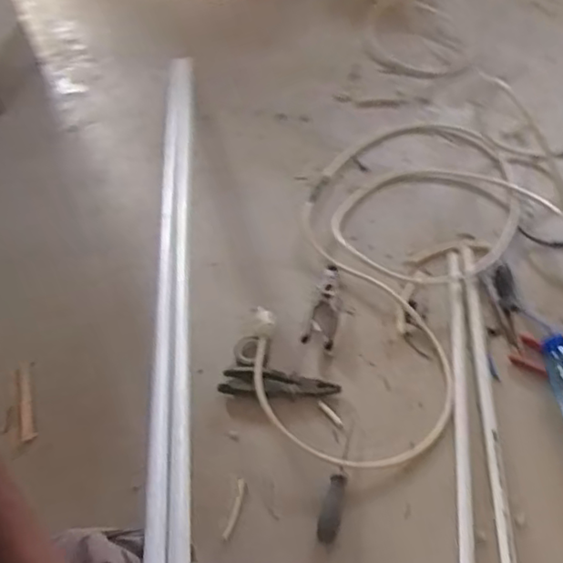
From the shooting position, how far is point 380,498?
0.86 m

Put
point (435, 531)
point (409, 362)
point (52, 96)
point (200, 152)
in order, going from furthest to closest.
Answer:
point (52, 96) → point (200, 152) → point (409, 362) → point (435, 531)

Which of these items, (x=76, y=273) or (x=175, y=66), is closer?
(x=76, y=273)

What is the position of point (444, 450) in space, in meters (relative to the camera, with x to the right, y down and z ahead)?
(0.244, 0.254, 0.902)

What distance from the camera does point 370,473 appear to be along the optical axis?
886 millimetres

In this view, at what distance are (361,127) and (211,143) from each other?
1.055 feet

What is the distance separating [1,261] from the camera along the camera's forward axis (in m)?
1.20

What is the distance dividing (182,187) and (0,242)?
0.39m

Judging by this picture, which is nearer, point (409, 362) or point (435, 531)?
point (435, 531)

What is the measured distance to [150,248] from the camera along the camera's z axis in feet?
4.03

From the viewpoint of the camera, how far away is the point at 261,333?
1044 mm

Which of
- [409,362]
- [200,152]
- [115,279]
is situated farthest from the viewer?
[200,152]

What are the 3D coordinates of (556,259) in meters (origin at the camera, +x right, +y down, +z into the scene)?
(0.505, -0.042, 1.110)

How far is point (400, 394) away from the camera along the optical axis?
971 millimetres

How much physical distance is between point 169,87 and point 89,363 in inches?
27.39

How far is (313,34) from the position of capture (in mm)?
1652

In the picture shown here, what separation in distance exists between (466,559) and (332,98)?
1028 mm

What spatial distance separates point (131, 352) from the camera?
43.11 inches

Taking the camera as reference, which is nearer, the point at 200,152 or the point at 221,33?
the point at 200,152

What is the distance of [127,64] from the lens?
1.58m

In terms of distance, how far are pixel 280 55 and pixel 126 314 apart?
0.81 m

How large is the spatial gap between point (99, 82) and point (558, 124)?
3.389ft

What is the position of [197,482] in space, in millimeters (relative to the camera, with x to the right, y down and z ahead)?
(-119, 289, 897)
